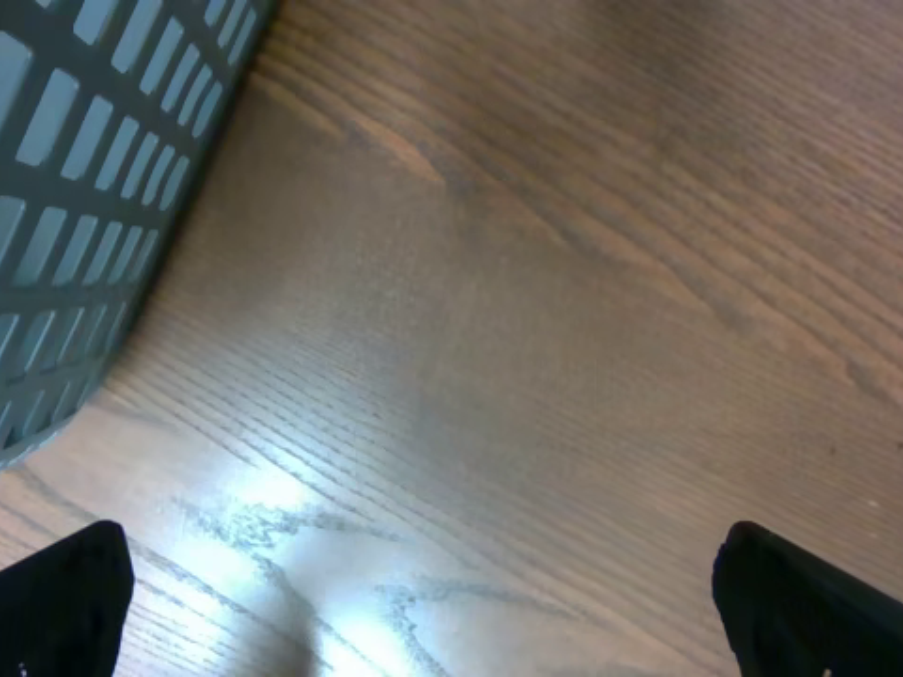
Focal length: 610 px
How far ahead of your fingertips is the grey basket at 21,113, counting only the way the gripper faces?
0.089 m.
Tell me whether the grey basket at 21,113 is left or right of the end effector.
Left.
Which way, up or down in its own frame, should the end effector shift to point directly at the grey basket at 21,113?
Up.
